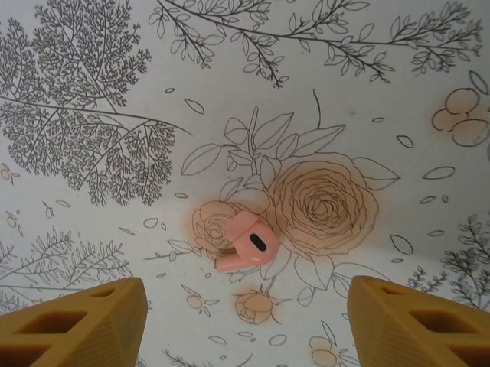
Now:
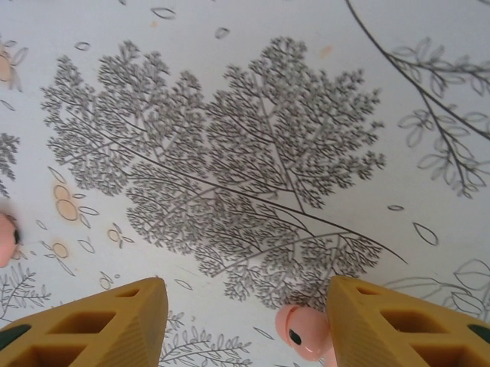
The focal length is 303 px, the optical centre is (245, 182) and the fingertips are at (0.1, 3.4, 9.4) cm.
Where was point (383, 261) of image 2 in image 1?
[177, 138]
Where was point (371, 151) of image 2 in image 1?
[140, 49]
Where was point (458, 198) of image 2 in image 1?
[203, 70]
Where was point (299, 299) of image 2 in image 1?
[138, 190]
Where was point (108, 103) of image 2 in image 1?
out of view
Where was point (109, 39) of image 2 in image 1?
out of view
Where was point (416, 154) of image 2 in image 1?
[166, 42]
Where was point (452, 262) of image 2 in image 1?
[219, 125]
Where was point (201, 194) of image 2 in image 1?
[50, 118]
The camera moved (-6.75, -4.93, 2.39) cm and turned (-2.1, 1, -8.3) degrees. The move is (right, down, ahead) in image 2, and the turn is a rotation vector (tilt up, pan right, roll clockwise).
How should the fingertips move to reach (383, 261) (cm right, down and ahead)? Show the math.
Match in image 1: (177, 138)
Lens distortion: small
Without the rotation = (177, 138) rotated by (2.1, -1, 8.3) degrees = (179, 117)
Disparity in x = 179 - 383 = -204 px
Pixels from centre = 179 - 245 = -66 px
Depth = (focal length * move right - pixels from centre * move ahead) / disparity = (303 * (-6.75) - (-66) * 2.39) / (-204) = (-2045.25 - (-157.74)) / (-204) = -1887.51 / (-204) = 9.3 cm
Right of the camera = (x - centre x) * depth / focal length = (383 - 245) * 9.3 / 303 = 4.2 cm
Down from the camera = (y - centre y) * depth / focal length = (261 - 182) * 9.3 / 303 = 2.4 cm
Offset = (right, down, depth) - fingertips = (4.2, 2.4, 9.3) - (0.1, 3.4, 9.4) = (4.1, -1.0, -0.1) cm
Between the fingers? maybe
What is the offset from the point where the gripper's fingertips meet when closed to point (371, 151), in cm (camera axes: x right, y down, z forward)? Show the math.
Match in image 1: (140, 49)
Lens distortion: small
Without the rotation = (140, 49) rotated by (2.1, -1, 8.3) degrees = (154, 20)
Disparity in x = 154 - 371 = -217 px
Pixels from centre = 154 - 245 = -91 px
Depth = (focal length * move right - pixels from centre * move ahead) / disparity = (303 * (-6.75) - (-91) * 2.39) / (-217) = (-2045.25 - (-217.49)) / (-217) = -1827.76 / (-217) = 8.4 cm
Right of the camera = (x - centre x) * depth / focal length = (371 - 245) * 8.4 / 303 = 3.5 cm
Down from the camera = (y - centre y) * depth / focal length = (151 - 182) * 8.4 / 303 = -0.9 cm
Offset = (right, down, depth) - fingertips = (3.5, -0.9, 8.4) - (0.1, 3.4, 9.4) = (3.4, -4.3, -1.0) cm
Between the fingers? no
